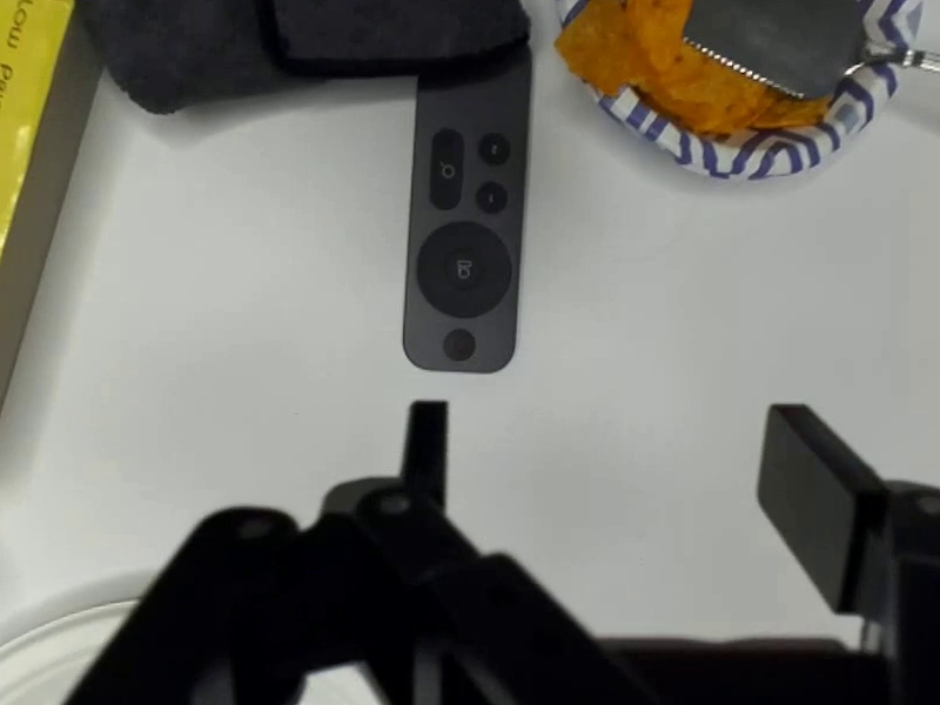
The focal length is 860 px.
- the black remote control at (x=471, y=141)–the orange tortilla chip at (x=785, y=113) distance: 13.1 centimeters
